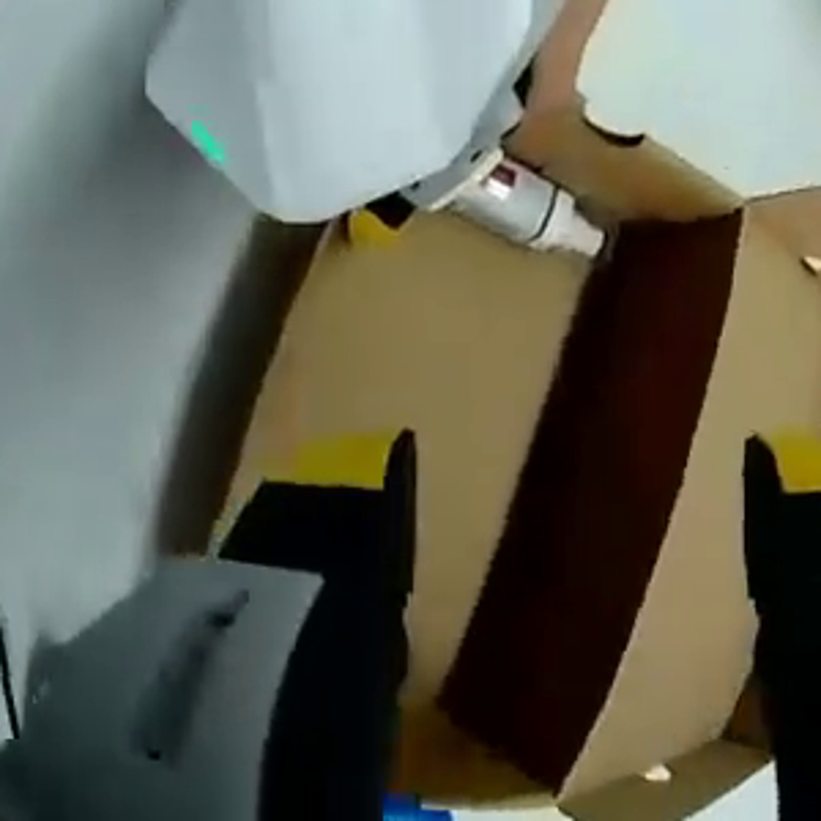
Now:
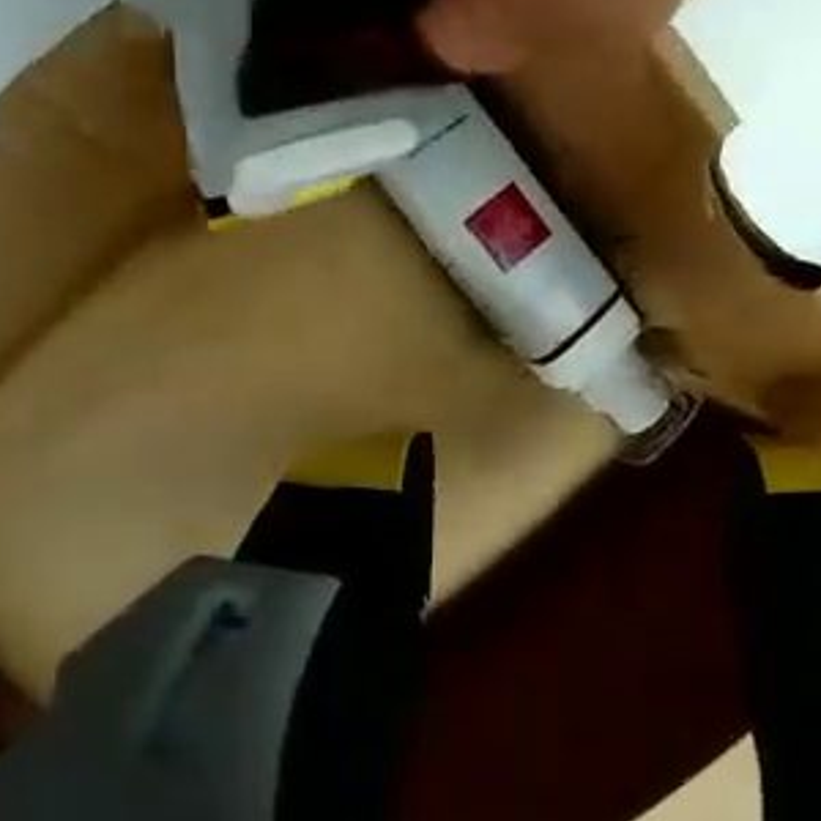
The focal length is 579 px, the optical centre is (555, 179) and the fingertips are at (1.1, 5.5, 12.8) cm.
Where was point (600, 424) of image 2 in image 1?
[576, 256]
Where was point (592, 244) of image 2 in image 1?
[535, 170]
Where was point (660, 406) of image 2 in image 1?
[599, 235]
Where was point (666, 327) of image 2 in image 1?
[584, 193]
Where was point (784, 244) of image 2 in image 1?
[621, 124]
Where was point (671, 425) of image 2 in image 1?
[611, 238]
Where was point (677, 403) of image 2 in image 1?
[606, 230]
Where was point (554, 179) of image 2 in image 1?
[507, 144]
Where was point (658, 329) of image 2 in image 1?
[581, 197]
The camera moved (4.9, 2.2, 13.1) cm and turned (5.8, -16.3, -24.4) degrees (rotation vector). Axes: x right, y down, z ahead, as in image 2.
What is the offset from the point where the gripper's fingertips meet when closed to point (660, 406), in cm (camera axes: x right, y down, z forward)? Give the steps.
In image 1: (599, 235)
Lens distortion: too large to triangulate
Depth by eye ~ 15.1 cm
Right of the camera ~ 2.9 cm
Down from the camera ~ 6.4 cm
Offset = (right, down, depth) - fingertips = (2.9, 6.4, 15.1) - (1.1, 5.5, 12.8) = (1.8, 0.9, 2.3) cm
Between the fingers? no
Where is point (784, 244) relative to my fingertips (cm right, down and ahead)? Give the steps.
In image 1: (621, 124)
Lens distortion: too large to triangulate
Depth by eye ~ 19.0 cm
Right of the camera ~ 8.0 cm
Down from the camera ~ 2.3 cm
Offset = (right, down, depth) - fingertips = (8.0, 2.3, 19.0) - (1.1, 5.5, 12.8) = (6.9, -3.2, 6.2) cm
Between the fingers? no
